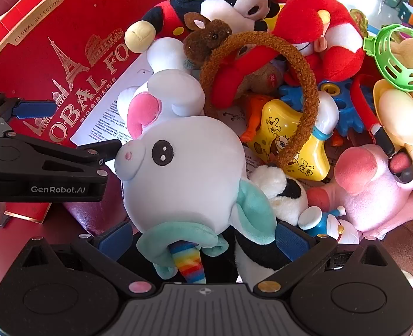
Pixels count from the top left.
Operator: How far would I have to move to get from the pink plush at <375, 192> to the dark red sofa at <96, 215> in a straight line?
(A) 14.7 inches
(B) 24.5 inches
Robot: A
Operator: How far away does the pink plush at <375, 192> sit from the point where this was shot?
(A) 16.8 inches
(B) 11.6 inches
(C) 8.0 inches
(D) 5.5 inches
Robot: D
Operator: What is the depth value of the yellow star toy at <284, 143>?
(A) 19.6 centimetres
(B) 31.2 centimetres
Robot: A
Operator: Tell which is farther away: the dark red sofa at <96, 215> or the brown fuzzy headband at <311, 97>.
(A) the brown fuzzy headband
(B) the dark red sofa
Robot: B
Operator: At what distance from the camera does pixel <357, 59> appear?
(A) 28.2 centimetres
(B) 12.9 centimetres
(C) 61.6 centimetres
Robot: B
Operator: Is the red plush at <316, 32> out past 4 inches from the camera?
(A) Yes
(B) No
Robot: A
